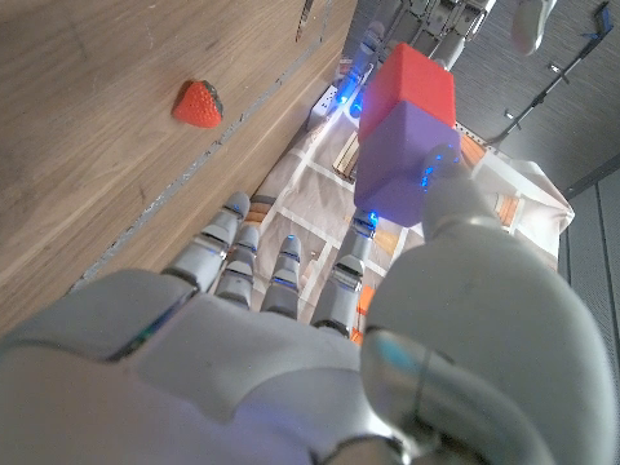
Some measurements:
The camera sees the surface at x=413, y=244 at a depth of 72 centimetres.
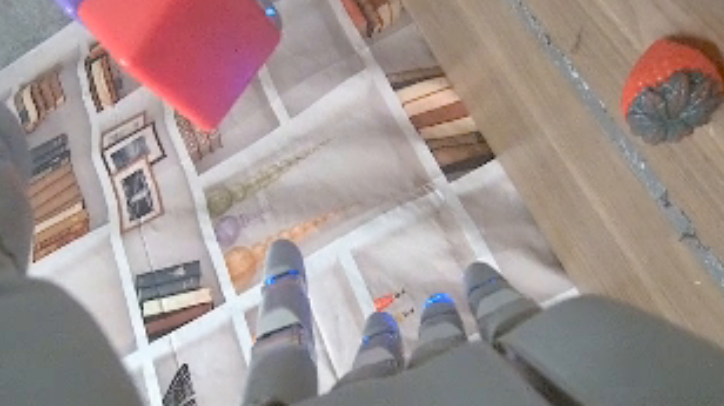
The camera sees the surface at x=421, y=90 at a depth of 74 centimetres.
